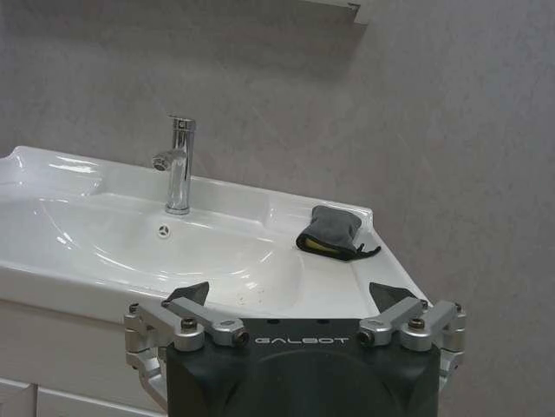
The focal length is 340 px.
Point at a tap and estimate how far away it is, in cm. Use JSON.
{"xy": [178, 199], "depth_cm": 68.8}
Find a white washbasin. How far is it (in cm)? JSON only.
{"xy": [83, 249], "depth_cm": 62.3}
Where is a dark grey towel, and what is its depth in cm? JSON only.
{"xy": [328, 236], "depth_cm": 58.1}
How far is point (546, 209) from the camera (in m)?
0.71
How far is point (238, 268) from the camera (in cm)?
61.2
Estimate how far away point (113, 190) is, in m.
0.74
